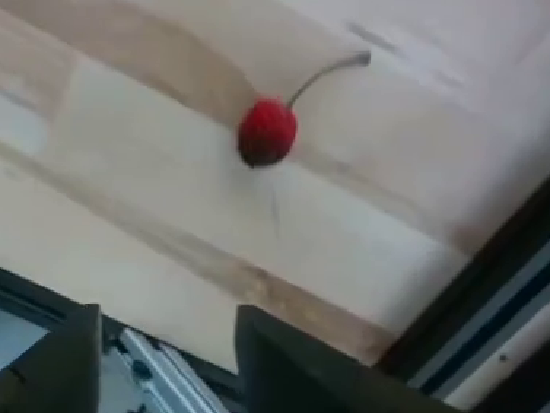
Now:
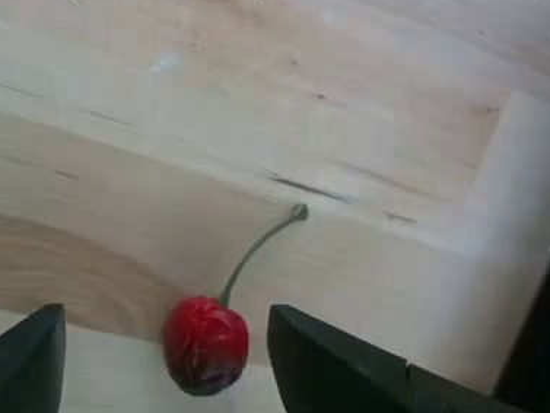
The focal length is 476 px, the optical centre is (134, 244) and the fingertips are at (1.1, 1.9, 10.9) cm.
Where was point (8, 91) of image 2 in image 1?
out of view
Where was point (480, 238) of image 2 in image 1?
[513, 112]
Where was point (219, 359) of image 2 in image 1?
[272, 142]
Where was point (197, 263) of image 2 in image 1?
[277, 75]
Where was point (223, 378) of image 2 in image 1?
[272, 153]
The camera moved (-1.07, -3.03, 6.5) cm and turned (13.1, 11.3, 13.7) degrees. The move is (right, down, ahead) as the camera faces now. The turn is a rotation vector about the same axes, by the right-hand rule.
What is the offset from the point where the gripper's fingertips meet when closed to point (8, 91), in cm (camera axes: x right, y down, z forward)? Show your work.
Match in image 1: out of view, so can't triangulate
Depth ≈ 10.5 cm
Right of the camera = (x - centre x) * depth / focal length = (8 - 134) * 10.5 / 476 = -2.8 cm
Down from the camera = (y - centre y) * depth / focal length = (91 - 244) * 10.5 / 476 = -3.4 cm
From the fingertips = (right, down, depth) - fingertips = (-2.8, -3.4, 10.5) - (1.1, 1.9, 10.9) = (-3.9, -5.3, -0.4) cm
Between the fingers? no
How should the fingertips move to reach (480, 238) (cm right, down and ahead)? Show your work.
Match in image 1: (513, 112)
Lens distortion: small
Without the rotation = (513, 112) rotated by (-13.1, -11.3, -13.7) degrees = (344, 170)
Shift in x = 344 - 480 = -136 px
Pixels from centre = 344 - 134 = 210 px
Depth = (focal length * move right - pixels from centre * move ahead) / shift = (476 * (-1.07) - 210 * 6.5) / (-136) = (-509.32 - 1365) / (-136) = -1874.32 / (-136) = 13.8 cm
Right of the camera ≈ 10.2 cm
Down from the camera ≈ -0.2 cm
From the fingertips = (right, down, depth) - fingertips = (10.2, -0.2, 13.8) - (1.1, 1.9, 10.9) = (9.1, -2.1, 2.9) cm
Between the fingers? no
